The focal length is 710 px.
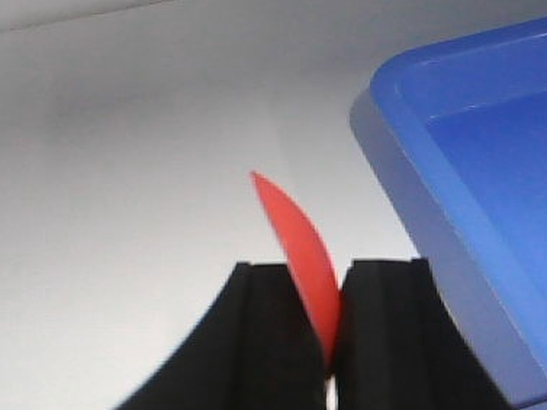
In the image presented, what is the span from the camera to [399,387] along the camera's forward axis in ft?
0.274

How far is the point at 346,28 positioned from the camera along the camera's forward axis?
1.423ft

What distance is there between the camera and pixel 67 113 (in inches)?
16.00

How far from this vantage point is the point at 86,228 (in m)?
0.334

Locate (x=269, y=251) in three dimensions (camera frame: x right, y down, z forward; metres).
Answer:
(-0.002, 0.019, 0.307)

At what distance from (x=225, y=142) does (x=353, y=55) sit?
0.100 m

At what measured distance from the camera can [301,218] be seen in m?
0.115

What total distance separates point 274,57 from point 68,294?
18.8 cm

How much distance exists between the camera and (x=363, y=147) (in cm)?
34.5

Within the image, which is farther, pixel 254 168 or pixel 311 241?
pixel 254 168

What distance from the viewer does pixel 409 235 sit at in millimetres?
298

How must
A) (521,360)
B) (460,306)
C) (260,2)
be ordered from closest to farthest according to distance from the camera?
(521,360)
(460,306)
(260,2)

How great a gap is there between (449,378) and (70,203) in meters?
0.289

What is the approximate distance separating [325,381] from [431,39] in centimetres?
35.3

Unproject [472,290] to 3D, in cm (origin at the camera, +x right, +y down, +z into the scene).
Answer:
(7.6, 3.3, 27.3)

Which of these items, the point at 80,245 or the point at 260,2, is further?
the point at 260,2

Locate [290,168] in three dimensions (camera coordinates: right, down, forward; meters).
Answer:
(0.008, -0.017, 0.342)

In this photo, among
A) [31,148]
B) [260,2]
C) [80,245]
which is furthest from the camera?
[260,2]

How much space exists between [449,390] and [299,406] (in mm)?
17

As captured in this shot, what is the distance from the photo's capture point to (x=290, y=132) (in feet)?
1.188

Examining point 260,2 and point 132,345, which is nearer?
point 132,345

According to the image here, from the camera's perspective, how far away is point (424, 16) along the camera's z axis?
16.98 inches

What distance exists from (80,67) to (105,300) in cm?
19.3
